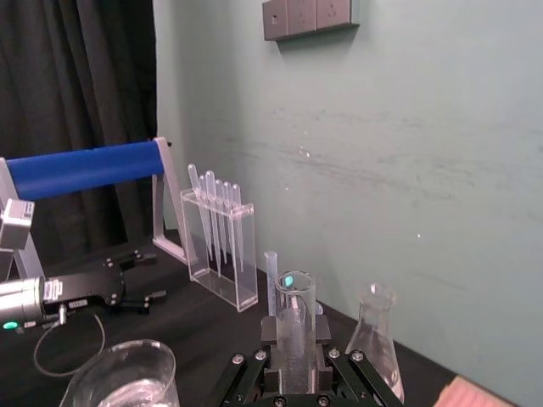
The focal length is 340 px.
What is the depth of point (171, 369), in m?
0.316
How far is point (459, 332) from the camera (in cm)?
69.1
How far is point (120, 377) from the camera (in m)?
0.346
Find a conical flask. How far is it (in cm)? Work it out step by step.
Location: (372, 338)
Edges: (347, 346), (393, 342)
Apparent span = √((393 − 347)² + (346 − 342)²) = 46 px
Actual span ≈ 5.3 cm
Depth = focal length × actual span / apparent span = 340 × 5.3 / 46 = 39.2 cm
